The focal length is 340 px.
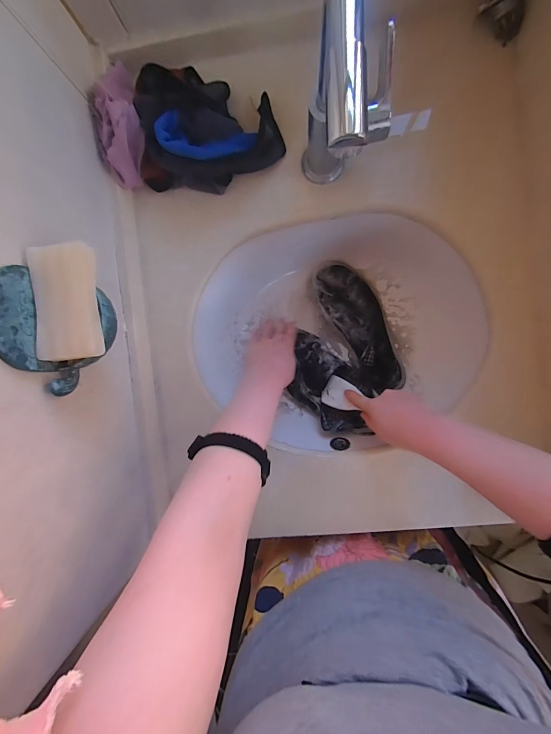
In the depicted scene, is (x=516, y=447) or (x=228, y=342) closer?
(x=516, y=447)

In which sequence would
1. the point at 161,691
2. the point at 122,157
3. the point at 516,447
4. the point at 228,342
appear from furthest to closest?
the point at 228,342 → the point at 122,157 → the point at 516,447 → the point at 161,691

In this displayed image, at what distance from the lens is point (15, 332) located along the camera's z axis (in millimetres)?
281

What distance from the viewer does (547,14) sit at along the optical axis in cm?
38.7

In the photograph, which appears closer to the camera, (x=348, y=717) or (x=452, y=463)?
(x=348, y=717)

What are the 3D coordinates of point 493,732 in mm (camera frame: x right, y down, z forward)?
(130, 218, 204)

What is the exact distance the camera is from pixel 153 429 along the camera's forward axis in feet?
1.613

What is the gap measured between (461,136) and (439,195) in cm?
8.0

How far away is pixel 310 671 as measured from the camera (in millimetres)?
311

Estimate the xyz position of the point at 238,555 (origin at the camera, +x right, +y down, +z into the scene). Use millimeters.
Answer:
(-33, 171, 309)

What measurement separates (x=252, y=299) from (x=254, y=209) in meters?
0.169

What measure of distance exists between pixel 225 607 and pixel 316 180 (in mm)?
505

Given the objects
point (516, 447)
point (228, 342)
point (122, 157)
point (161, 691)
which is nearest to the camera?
point (161, 691)

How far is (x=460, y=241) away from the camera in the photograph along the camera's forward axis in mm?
538

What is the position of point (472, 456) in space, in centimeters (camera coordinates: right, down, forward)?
(20.1, 9.2, 34.9)

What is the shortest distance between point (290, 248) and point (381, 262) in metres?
0.166

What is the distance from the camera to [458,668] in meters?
0.288

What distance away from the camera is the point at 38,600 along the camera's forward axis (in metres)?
0.286

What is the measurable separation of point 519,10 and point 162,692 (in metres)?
0.754

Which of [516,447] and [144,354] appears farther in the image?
[144,354]

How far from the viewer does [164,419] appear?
508 mm

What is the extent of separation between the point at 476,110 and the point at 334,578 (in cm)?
65.8

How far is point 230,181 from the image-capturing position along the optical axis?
478 millimetres
